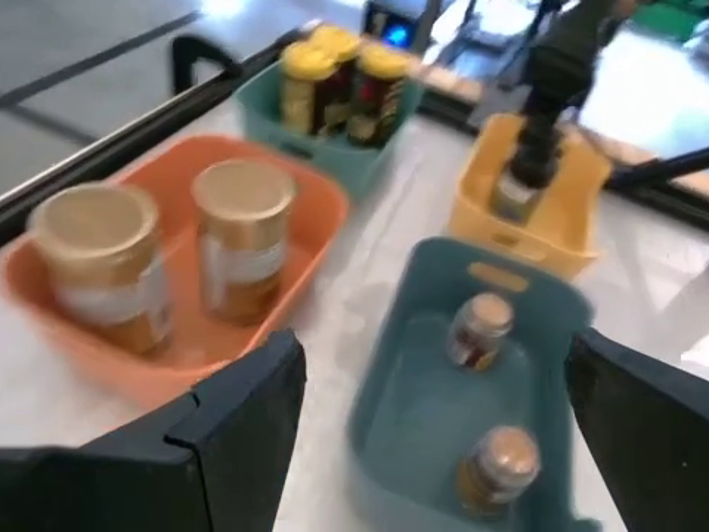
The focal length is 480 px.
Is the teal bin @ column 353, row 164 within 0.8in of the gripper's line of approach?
no
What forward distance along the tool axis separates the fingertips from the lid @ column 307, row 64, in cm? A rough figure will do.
Estimated 39cm.
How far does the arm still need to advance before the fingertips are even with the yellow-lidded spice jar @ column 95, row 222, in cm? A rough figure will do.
That'd be 15cm.
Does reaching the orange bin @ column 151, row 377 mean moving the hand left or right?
Pretty sure it's left.
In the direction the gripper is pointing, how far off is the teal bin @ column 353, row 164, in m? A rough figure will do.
0.34m ahead.
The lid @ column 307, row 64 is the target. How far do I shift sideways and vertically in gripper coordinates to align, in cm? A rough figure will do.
It's 9cm left and 8cm up.
